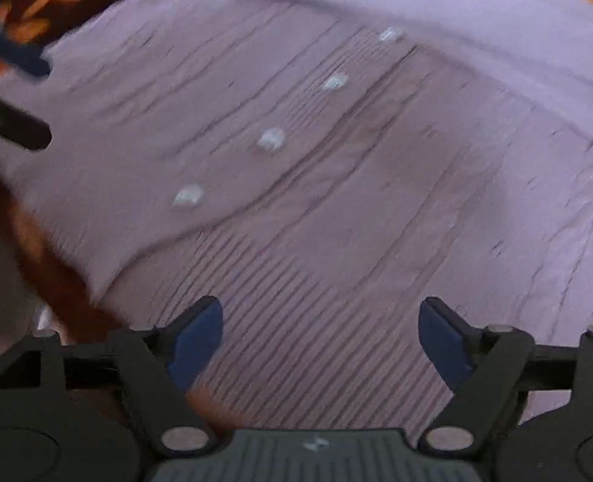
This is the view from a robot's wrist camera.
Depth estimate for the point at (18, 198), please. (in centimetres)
22.5
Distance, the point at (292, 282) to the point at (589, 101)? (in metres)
0.233
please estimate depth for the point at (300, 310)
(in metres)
0.190
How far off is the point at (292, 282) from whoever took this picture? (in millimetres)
199
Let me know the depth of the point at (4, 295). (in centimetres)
19.7
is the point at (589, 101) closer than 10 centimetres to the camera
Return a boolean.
False
